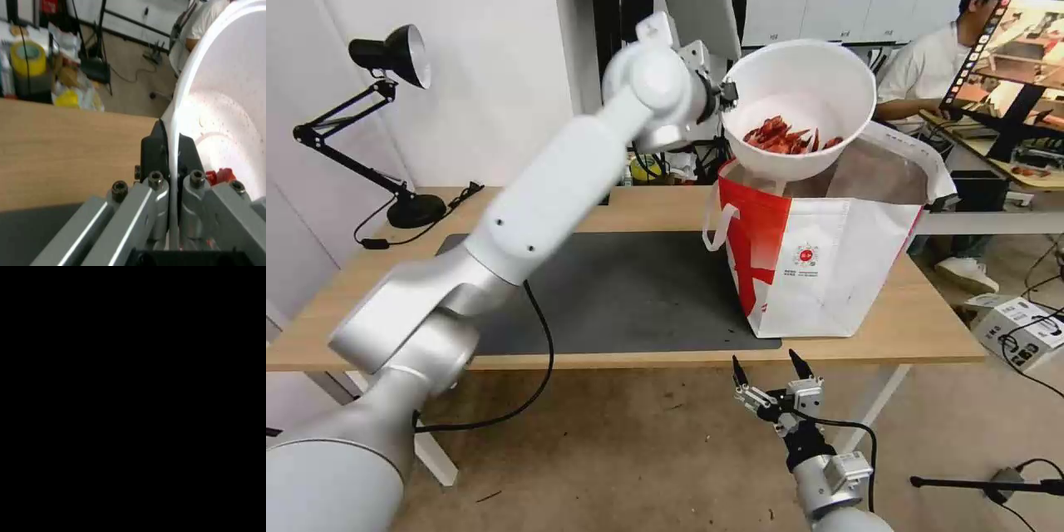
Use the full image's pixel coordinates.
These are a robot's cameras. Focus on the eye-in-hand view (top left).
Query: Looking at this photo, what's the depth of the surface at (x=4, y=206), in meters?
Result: 0.387 m.
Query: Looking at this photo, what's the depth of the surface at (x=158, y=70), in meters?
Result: 2.606 m.
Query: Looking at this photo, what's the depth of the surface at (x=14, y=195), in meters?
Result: 0.406 m.
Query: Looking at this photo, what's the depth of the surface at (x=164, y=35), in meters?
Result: 2.711 m.
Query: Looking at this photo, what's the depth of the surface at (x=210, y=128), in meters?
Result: 0.204 m.
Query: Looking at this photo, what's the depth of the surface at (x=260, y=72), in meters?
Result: 0.191 m.
